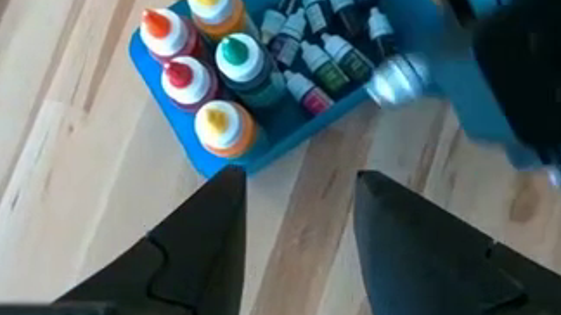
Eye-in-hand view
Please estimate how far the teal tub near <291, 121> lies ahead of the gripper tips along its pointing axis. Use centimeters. 29.0 cm
